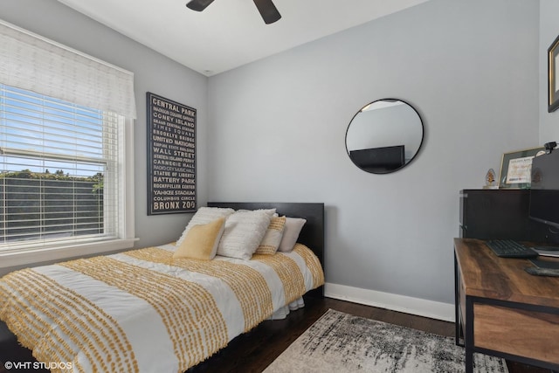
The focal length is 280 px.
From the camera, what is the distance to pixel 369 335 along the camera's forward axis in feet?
6.64

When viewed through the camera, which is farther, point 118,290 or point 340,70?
point 340,70

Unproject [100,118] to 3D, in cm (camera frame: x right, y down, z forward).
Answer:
(-173, -66, 268)

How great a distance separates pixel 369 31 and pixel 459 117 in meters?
1.18

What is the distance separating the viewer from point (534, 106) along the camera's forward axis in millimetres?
2004

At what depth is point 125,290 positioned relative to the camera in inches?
60.4

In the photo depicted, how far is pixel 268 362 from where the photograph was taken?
1721 mm

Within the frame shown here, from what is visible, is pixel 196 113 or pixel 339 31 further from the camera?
pixel 196 113

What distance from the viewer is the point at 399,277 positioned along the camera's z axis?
2471 millimetres

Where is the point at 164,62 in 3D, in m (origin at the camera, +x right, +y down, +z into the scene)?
(-1.33, -1.44, 3.23)

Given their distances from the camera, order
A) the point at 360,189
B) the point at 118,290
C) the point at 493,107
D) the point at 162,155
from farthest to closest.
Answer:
the point at 162,155 > the point at 360,189 > the point at 493,107 > the point at 118,290

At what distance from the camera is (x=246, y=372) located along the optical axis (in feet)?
5.34

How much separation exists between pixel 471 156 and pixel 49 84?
343cm

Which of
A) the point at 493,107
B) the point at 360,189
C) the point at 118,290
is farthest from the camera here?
the point at 360,189

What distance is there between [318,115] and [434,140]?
113 cm

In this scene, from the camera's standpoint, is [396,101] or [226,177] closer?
[396,101]

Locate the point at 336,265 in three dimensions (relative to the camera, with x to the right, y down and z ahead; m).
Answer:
(0.58, 0.79, 2.80)

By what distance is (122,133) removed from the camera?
281 centimetres

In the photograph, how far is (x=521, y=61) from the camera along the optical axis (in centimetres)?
205

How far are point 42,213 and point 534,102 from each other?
3.87 metres

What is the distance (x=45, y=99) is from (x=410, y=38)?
315cm

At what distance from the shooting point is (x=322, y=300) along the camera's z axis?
274cm

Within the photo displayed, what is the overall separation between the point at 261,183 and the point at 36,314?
7.54ft
